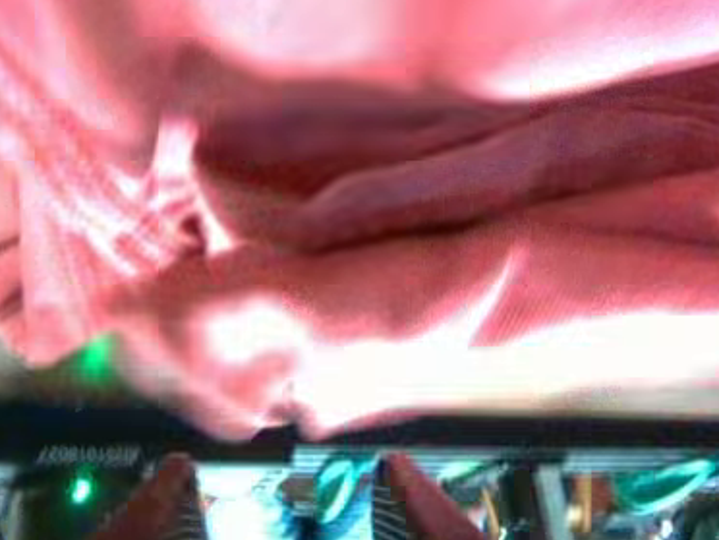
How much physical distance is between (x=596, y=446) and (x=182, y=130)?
1.112 feet

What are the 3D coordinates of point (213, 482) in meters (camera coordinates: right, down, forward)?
(-0.072, 0.104, 0.303)

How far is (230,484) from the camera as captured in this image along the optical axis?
0.307 metres

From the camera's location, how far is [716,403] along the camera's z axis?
1.257ft

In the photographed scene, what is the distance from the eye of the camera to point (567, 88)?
0.120m

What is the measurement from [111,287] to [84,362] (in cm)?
11.1

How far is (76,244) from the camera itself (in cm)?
13.3

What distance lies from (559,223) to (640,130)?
2.4 cm

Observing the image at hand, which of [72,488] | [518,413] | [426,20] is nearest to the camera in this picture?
[426,20]

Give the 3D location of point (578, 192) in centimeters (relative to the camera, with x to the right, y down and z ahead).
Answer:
(4.7, -1.7, 14.1)

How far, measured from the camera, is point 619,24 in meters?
0.109

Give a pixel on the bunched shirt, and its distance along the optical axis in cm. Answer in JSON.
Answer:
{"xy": [439, 204], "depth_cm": 13.7}

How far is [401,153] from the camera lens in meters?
0.130

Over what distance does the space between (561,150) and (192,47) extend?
77 mm

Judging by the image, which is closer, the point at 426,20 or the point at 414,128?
the point at 426,20

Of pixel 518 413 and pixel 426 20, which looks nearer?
pixel 426 20

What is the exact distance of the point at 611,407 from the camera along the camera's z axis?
368 mm

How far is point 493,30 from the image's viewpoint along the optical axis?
108mm
